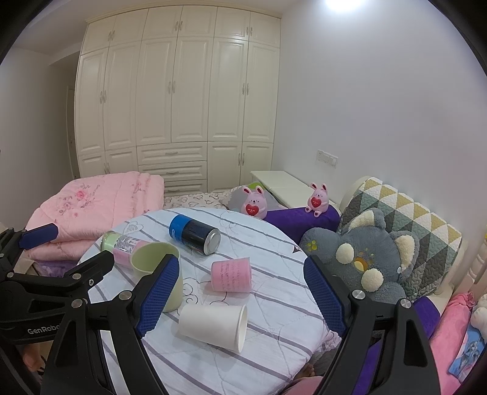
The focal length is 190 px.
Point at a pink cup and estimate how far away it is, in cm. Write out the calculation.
Pixel: (232, 274)
Edge pixels: (210, 275), (251, 275)
Apparent span = 251 − 210 = 41 px
Actual span ≈ 6.8 cm
Depth = focal length × actual span / apparent span = 190 × 6.8 / 41 = 31.5 cm
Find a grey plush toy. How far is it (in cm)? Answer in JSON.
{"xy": [362, 258], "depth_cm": 62.3}
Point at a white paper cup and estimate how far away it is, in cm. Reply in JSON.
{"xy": [213, 327], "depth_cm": 20.1}
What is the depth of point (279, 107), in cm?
187.4
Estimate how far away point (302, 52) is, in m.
1.262
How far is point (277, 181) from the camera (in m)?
1.640
